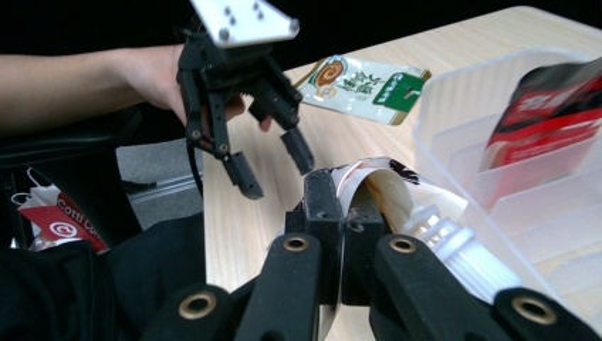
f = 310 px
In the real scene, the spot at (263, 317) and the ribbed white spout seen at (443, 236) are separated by 64 millimetres, point to point.
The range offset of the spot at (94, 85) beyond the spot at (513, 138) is 111 millimetres.
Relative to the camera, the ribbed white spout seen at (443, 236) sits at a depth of 92 millimetres.
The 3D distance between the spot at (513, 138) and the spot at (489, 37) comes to 370 millimetres.
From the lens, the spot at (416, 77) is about 428 millimetres away.
